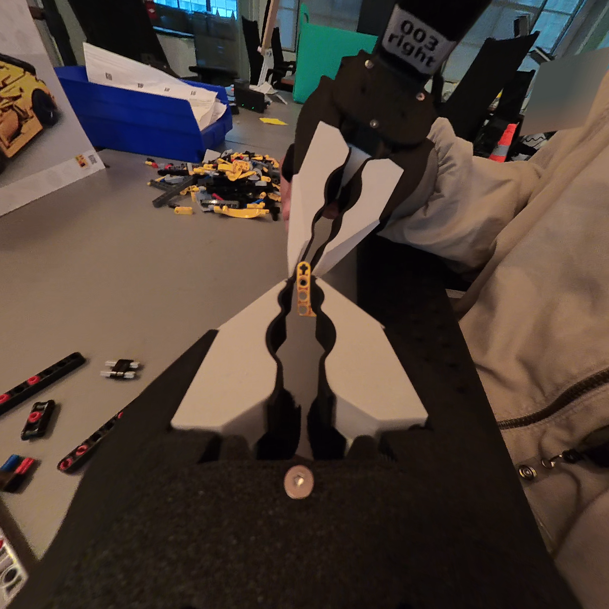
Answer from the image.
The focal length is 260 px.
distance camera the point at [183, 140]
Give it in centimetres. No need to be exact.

47 cm

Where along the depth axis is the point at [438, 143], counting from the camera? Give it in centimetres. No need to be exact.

26 cm

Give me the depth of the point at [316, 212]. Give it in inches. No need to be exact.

6 in

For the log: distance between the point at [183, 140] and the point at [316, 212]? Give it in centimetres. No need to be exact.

46 cm

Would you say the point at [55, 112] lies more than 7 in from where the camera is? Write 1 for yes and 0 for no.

1

